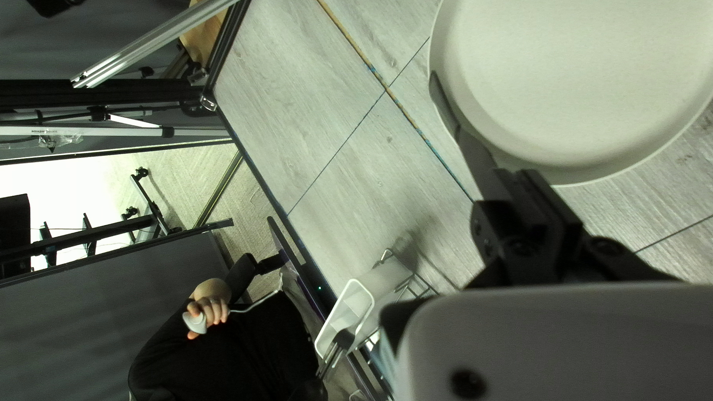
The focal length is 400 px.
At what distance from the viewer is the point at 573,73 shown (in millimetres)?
374

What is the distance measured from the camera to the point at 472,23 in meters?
0.42

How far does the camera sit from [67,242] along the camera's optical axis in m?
2.54

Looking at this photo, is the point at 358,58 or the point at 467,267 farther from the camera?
the point at 358,58

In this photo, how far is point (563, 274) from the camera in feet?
0.40

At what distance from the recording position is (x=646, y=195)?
1.178 ft

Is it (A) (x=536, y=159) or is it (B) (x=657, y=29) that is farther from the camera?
(A) (x=536, y=159)

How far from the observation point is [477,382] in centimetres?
7.0

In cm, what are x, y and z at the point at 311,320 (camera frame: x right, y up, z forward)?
(-11.3, -34.5, 114.3)

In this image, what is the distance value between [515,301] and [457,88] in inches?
15.97

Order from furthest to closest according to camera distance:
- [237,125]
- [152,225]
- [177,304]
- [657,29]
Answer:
1. [152,225]
2. [177,304]
3. [237,125]
4. [657,29]

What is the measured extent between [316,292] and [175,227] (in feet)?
8.81

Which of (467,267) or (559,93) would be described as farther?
(467,267)

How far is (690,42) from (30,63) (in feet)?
3.17

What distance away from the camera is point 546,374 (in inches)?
2.70

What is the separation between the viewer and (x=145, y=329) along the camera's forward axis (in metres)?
2.08

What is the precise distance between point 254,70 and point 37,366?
189.4cm

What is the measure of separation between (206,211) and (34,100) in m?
2.13

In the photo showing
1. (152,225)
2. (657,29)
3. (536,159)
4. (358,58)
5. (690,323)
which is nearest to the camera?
(690,323)

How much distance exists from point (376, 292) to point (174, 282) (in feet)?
6.89

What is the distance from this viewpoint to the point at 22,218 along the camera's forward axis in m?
2.25

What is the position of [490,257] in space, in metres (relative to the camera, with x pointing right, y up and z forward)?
(0.046, -0.020, 0.135)

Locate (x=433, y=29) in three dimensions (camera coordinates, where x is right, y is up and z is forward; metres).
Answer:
(0.088, 0.183, 0.434)
